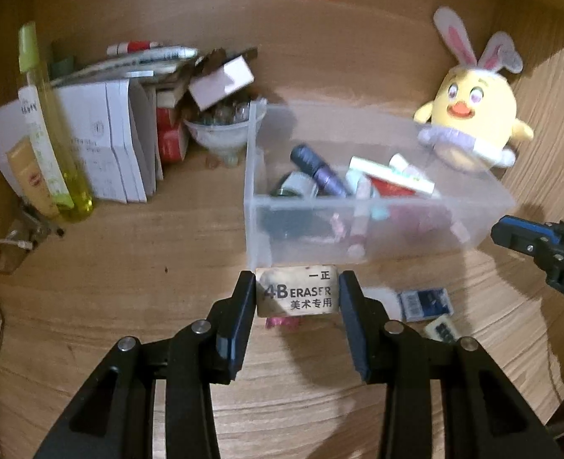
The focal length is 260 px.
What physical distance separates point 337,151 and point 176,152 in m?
0.194

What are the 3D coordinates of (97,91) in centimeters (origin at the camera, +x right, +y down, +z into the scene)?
(-16.3, -11.5, 15.5)

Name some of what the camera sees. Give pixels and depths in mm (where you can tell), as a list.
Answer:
- desk (172,236): 224 mm
- clear bin (257,194)

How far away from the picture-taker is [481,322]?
0.560 ft

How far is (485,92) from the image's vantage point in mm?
241

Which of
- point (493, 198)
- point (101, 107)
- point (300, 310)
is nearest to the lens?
point (300, 310)

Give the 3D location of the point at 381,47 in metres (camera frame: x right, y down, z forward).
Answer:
(0.148, -0.275, 0.298)

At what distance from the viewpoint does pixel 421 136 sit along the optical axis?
0.291 meters

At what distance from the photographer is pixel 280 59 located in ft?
0.991

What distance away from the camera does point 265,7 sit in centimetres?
24.2

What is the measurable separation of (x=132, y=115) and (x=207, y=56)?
4.74 inches

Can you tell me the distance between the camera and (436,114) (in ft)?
1.094

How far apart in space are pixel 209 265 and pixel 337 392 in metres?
0.139

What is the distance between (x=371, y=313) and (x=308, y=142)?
0.245 metres

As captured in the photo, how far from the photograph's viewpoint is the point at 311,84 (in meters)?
0.337

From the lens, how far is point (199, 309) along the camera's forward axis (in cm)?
17.9

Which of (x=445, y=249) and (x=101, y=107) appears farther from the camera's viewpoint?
(x=445, y=249)

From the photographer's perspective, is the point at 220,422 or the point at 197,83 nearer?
the point at 220,422
